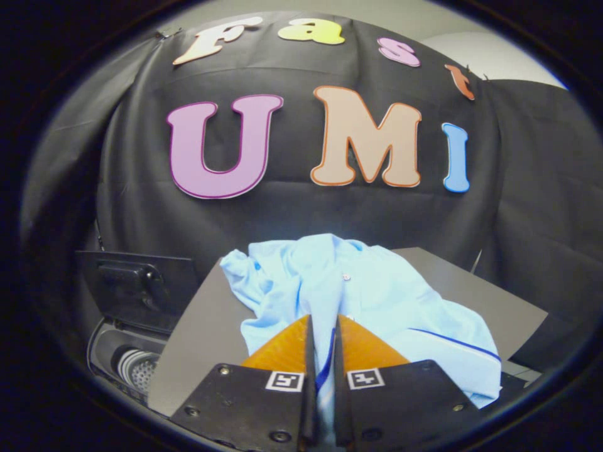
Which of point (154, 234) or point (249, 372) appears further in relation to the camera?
point (154, 234)

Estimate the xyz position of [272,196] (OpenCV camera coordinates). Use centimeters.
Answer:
(-7.0, -8.3, 49.2)

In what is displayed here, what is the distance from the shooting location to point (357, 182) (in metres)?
0.494

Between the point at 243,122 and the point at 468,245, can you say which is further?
the point at 468,245

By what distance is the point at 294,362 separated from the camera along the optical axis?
0.251ft

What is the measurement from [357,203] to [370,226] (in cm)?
8.5

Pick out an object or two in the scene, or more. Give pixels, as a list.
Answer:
- open washing machine (130, 364)
- grey bench (202, 339)
- light blue shirt (353, 295)

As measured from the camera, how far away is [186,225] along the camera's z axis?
495 mm

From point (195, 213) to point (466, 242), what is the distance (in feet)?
3.155

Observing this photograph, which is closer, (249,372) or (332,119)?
(249,372)

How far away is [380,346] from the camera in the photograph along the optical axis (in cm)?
8.6

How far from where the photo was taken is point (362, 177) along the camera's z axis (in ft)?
1.610

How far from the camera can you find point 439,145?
50.4 cm

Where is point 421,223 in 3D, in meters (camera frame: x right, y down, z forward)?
(0.375, -0.011, 0.567)

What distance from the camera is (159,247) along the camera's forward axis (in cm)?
49.5

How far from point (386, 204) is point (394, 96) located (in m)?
0.381

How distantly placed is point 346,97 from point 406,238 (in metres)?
0.494

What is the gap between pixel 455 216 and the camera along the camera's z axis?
23.18 inches
